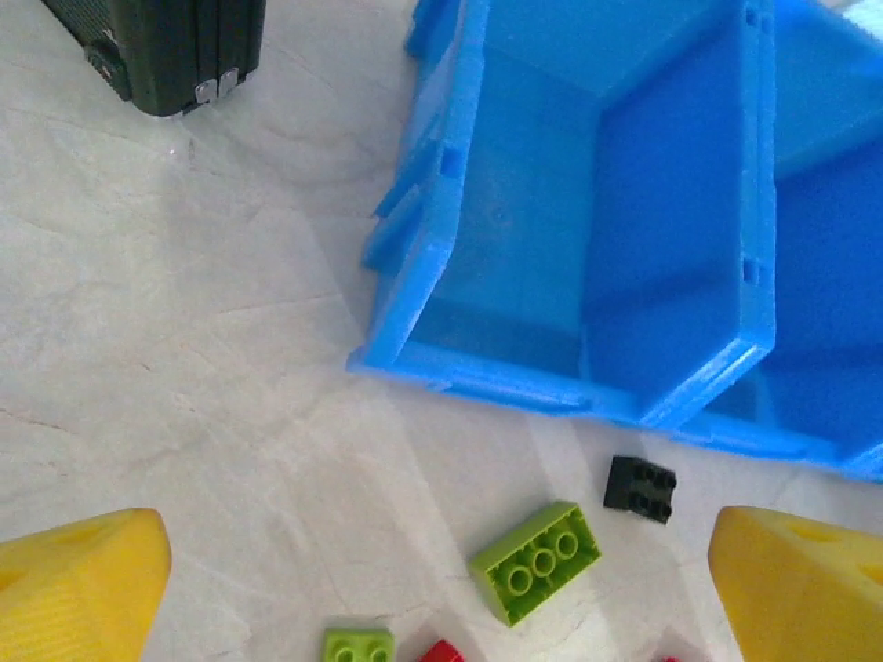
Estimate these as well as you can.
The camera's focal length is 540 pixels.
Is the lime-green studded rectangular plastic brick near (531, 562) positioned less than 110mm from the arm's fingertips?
no

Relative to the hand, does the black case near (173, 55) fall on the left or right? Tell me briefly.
Should be left.

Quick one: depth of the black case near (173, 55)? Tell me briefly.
209mm or so.

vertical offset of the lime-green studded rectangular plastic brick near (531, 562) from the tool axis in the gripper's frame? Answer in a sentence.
The gripper should go 149mm down.

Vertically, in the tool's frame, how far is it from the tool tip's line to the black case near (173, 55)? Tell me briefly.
Should be 78mm up.

